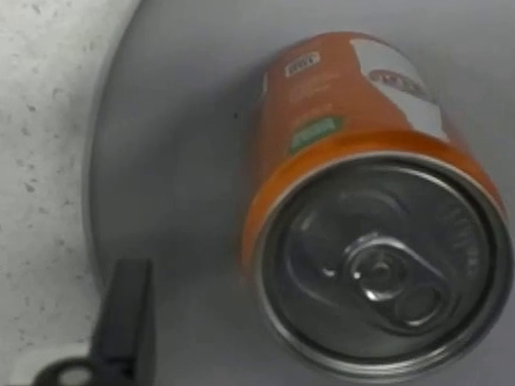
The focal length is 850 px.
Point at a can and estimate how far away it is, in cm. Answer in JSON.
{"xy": [377, 252], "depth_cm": 17.2}
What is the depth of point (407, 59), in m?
0.262
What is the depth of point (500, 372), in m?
0.308
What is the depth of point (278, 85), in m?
0.229
